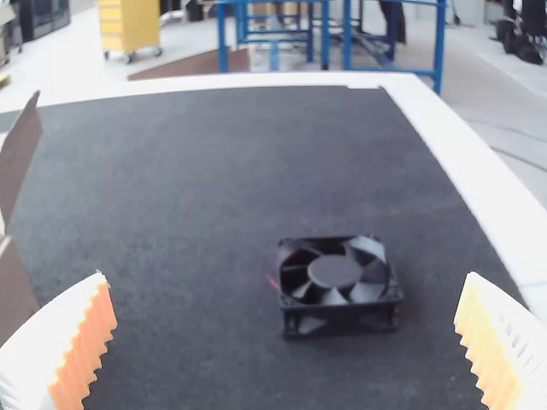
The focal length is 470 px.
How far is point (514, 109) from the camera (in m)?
3.533
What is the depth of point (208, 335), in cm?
35.5
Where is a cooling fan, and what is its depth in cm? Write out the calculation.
Position in the image: (338, 283)
Edge pixels: (279, 288), (397, 280)
Size in pixels = √((397 − 279)² + (288 − 280)²) = 118 px
Actual size ≈ 9.2 cm
Distance = focal length × actual size ÷ size in pixels = 470 × 9.2 ÷ 118 = 36.6 cm
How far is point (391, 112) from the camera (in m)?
0.803
